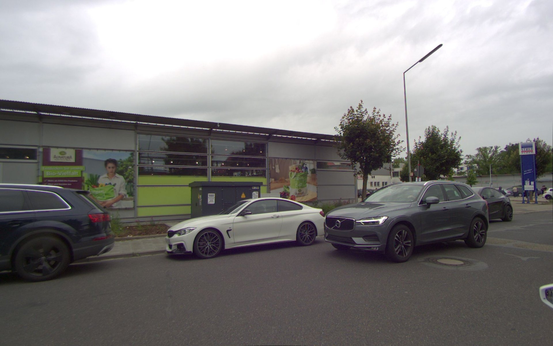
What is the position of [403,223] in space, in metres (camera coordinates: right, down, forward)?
(2.53, 0.93, 5.72)

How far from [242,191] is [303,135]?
743cm

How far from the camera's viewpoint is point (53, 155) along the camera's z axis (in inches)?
496

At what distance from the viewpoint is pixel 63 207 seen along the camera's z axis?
5.41 metres

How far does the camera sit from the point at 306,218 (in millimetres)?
8087

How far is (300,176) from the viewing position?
19.1 m

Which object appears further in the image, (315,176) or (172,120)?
(315,176)

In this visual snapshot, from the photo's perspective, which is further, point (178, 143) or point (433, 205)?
point (178, 143)

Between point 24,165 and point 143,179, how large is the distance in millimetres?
4663

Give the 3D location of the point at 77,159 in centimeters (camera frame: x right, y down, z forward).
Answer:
(-922, -70, 1302)

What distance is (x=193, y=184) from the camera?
13247mm

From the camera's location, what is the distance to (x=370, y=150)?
16359mm

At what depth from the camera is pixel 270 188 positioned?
58.9 ft

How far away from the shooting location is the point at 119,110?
13.9 meters

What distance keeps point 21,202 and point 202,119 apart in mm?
10379

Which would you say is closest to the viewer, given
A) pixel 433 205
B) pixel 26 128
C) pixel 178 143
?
pixel 433 205

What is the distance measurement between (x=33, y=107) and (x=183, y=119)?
19.6 feet

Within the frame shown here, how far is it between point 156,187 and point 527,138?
35.8 m

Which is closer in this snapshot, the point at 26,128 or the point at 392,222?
the point at 392,222

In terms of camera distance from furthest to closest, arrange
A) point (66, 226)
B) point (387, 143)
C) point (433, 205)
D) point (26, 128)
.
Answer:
point (387, 143) > point (26, 128) > point (433, 205) > point (66, 226)

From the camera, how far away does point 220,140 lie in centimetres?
1955

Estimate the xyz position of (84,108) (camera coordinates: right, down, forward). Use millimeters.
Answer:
(-9022, -2972, 13206)

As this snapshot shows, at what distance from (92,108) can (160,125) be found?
3.03m
